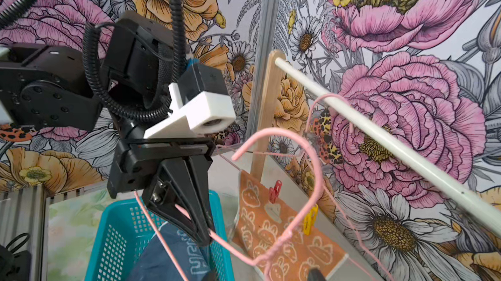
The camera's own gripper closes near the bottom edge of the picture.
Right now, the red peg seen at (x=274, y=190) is 0.321 m from the gripper tips.
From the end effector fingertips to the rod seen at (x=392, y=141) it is 0.185 m.
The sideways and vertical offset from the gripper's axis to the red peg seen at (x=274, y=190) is 0.021 m to the right and 0.154 m down.
